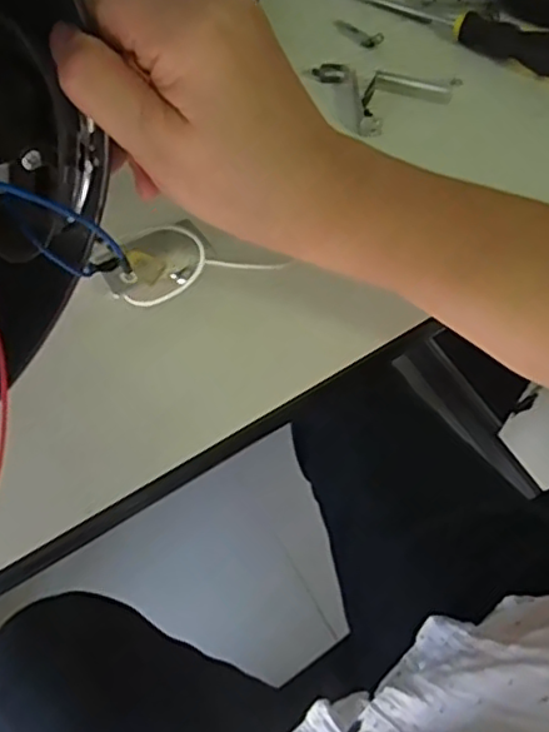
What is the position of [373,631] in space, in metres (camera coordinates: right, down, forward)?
(0.077, 0.197, 0.570)

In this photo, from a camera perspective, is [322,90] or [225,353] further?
[322,90]

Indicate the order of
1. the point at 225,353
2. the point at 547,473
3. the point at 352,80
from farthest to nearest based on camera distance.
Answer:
1. the point at 547,473
2. the point at 352,80
3. the point at 225,353

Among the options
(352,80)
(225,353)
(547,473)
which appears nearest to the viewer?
(225,353)

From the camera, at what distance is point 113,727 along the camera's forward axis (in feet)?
1.827

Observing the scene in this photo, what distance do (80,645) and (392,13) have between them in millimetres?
555

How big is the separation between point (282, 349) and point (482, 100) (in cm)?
22.4

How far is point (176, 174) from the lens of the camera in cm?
21.2

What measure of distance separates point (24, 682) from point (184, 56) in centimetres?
52.9

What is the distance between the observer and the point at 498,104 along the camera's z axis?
0.442 m

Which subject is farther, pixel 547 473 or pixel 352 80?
pixel 547 473

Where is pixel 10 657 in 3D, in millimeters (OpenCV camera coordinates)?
(-202, 218, 595)

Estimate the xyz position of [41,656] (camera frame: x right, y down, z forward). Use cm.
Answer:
(-17.9, 21.9, 59.8)

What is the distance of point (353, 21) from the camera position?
0.486 meters

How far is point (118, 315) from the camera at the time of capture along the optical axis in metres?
0.393

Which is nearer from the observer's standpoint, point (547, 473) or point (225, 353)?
point (225, 353)

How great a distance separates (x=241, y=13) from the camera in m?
0.195

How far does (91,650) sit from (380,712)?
1.027ft

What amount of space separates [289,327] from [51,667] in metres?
0.367

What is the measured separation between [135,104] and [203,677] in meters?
0.502

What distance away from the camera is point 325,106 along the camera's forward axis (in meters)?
0.467

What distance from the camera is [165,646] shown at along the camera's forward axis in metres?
0.627

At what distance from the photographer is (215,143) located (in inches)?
7.98
